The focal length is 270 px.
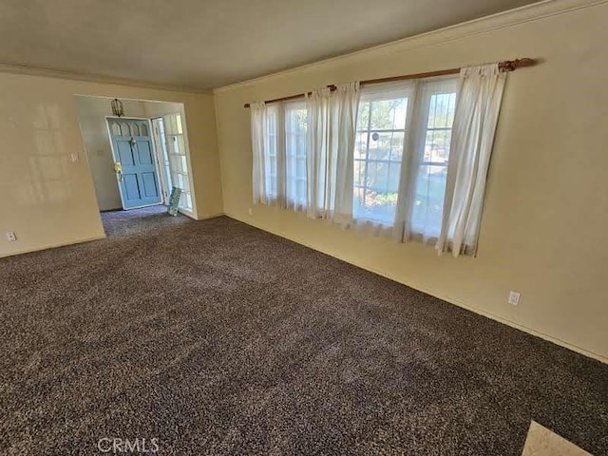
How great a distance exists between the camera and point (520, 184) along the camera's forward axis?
208 cm

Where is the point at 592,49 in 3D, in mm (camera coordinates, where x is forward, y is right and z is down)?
(1712, 1811, -1119)

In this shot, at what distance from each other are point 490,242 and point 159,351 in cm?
276

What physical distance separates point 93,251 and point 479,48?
195 inches

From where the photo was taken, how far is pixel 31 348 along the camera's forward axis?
201 cm

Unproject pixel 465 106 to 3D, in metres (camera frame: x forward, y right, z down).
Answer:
(2.16, 1.28, -0.96)

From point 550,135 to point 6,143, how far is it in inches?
224

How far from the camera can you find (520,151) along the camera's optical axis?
204cm

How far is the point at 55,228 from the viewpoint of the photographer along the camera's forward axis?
12.9ft

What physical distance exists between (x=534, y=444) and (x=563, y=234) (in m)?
1.45

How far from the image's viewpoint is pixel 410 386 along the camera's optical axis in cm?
171

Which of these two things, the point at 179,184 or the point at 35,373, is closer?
the point at 35,373

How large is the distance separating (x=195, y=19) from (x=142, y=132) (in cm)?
522

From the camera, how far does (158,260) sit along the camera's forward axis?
11.5ft

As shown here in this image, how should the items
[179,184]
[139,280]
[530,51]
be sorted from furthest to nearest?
[179,184] → [139,280] → [530,51]

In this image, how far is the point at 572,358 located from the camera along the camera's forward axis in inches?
76.8

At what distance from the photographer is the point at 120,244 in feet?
13.4

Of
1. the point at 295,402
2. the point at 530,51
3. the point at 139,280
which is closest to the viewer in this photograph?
the point at 295,402

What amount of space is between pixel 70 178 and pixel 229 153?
2.39m

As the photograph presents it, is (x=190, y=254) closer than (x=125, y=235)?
Yes

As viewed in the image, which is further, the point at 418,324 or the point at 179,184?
the point at 179,184

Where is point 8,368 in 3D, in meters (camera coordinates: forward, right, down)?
(1.83, -1.99, 0.94)

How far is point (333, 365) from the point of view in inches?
73.9
